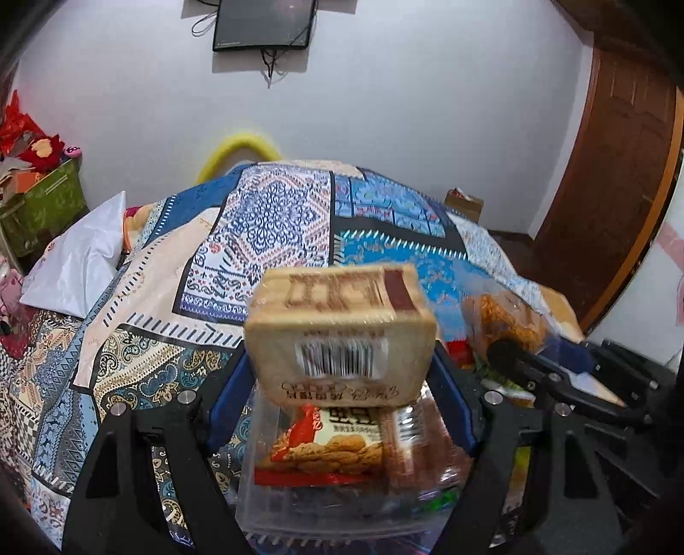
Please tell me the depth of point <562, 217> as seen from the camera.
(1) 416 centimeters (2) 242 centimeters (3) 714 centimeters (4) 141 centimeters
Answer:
4
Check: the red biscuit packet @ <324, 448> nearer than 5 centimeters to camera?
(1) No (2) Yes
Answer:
1
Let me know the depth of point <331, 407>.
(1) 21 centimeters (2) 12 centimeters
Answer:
2
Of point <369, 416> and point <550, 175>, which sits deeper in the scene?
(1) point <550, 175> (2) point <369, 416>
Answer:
1
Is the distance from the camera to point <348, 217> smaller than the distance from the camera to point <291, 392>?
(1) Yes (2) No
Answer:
2
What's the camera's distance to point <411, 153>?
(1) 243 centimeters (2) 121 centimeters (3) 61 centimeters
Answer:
2
